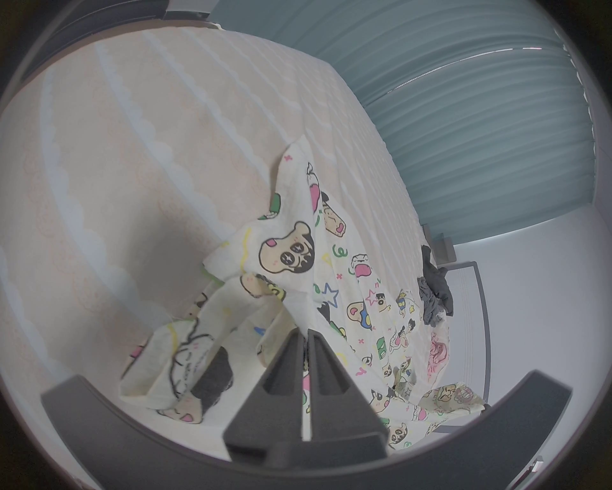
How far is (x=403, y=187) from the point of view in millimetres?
923

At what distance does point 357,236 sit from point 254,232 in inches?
5.96

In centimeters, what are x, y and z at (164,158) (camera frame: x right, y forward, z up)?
(-10.8, 9.3, 6.7)

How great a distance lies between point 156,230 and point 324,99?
476 mm

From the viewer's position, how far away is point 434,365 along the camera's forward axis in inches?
24.53

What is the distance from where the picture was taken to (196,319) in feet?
0.283

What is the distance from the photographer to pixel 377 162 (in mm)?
547

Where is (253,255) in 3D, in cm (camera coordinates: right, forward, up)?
(-4.0, 12.4, -0.8)

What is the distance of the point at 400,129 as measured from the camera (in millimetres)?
964

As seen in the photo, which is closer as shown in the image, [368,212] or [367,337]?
[367,337]

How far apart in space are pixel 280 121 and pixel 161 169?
0.573 feet

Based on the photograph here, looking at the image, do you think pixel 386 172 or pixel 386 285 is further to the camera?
pixel 386 172

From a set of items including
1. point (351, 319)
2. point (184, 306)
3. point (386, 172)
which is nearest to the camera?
point (184, 306)

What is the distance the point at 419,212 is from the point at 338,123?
1.503 m

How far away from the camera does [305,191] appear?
0.146 meters

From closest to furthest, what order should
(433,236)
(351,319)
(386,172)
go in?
1. (351,319)
2. (386,172)
3. (433,236)

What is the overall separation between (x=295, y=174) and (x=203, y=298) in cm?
12.9

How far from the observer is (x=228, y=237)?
122 mm

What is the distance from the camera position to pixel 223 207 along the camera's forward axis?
0.124m

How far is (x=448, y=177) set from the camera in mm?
1050

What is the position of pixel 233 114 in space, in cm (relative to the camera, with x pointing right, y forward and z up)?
(-8.2, 14.6, 14.7)

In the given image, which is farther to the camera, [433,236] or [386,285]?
[433,236]

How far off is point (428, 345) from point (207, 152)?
1.079m
